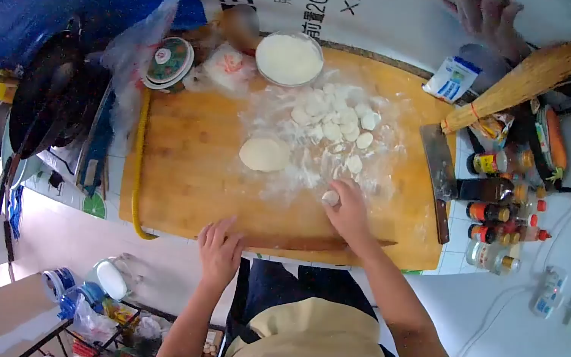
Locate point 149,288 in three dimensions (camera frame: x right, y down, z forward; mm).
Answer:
(-849, 681, 1152)

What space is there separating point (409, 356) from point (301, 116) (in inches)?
20.19

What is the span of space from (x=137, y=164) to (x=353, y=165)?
52.1 cm

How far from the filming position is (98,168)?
0.47 meters

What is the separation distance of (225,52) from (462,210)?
2.531 feet

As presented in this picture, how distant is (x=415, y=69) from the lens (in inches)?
20.00

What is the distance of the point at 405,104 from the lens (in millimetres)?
535

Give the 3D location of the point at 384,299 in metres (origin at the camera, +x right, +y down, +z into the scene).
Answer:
(0.182, 0.217, 0.354)

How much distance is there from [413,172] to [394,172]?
5.9 cm

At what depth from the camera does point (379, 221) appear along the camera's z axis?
1.730 feet

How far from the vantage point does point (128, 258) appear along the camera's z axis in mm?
1136

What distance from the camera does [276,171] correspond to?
0.50m

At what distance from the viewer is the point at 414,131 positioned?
53.0 cm

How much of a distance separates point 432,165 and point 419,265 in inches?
10.64

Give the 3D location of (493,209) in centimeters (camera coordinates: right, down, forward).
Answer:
(60.1, 8.0, 46.5)

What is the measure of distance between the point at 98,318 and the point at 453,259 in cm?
165.5

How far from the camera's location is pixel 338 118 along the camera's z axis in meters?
0.48

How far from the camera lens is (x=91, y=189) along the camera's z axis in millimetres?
464
